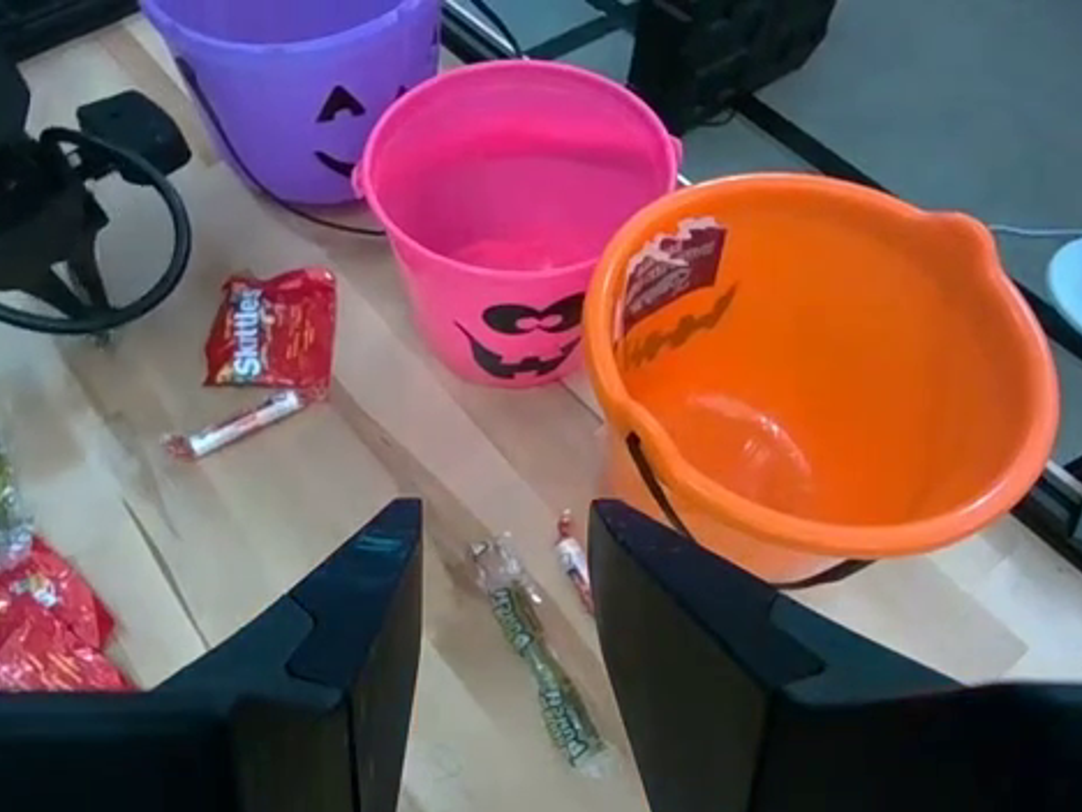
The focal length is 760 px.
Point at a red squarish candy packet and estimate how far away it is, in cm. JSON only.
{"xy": [267, 350], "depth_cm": 43.7}
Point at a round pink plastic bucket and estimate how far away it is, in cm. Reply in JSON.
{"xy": [519, 153], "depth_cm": 42.5}
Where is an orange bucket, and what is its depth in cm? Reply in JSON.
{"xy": [821, 368], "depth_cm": 36.3}
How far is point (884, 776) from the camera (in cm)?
4.8
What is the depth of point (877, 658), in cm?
6.4
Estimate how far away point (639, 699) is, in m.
0.09
